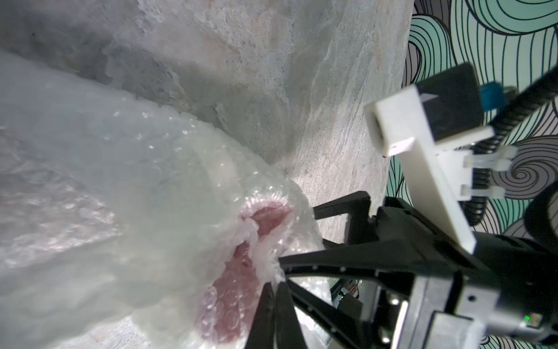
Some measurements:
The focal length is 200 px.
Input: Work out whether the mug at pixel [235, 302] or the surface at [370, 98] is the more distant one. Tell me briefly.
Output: Looks like the surface at [370, 98].
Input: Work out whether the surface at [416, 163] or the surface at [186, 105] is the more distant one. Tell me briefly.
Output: Looks like the surface at [186, 105].
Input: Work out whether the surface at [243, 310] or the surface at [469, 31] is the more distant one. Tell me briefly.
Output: Looks like the surface at [469, 31].
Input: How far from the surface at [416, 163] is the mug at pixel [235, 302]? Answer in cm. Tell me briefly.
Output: About 12.9 centimetres, straight-line.
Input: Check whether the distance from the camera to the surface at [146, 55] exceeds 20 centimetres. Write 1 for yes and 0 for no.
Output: 0
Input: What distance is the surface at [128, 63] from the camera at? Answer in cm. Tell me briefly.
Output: Estimated at 12.0 centimetres.
